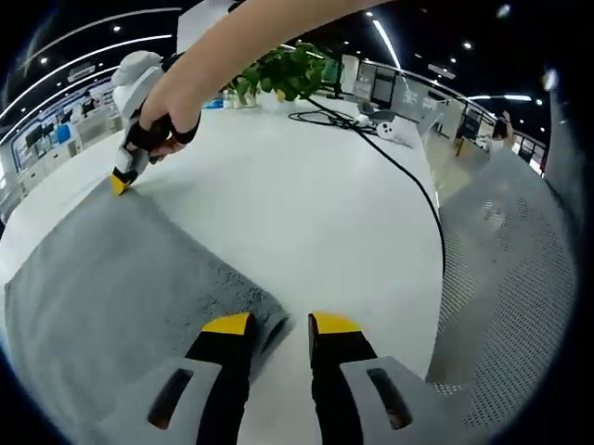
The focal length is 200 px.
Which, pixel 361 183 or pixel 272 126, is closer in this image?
pixel 361 183

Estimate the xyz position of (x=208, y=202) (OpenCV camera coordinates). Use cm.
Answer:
(-9.5, -2.6, 21.7)

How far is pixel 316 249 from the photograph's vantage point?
6.98 inches

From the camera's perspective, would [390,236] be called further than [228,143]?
No

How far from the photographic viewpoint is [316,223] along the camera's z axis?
204 mm

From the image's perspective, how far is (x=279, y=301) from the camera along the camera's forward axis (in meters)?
0.14

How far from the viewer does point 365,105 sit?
688mm

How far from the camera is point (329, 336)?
0.08 meters

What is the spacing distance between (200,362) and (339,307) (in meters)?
0.11

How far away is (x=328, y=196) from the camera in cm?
24.5

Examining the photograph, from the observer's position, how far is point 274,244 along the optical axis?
0.18 meters

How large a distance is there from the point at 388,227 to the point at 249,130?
39.4 cm

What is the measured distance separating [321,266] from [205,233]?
0.11 metres

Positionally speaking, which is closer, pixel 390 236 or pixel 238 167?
pixel 390 236

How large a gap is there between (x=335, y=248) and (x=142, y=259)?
0.18 m

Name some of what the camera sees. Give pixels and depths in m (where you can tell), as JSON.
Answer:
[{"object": "white table", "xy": [316, 212], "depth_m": 0.217}, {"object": "grey towel", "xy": [111, 278]}, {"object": "black cable", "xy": [419, 184]}, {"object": "potted plant", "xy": [287, 69], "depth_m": 0.505}]

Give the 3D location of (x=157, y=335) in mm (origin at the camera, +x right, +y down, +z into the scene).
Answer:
(-93, 78, 99)

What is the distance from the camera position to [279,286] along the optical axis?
0.481 feet
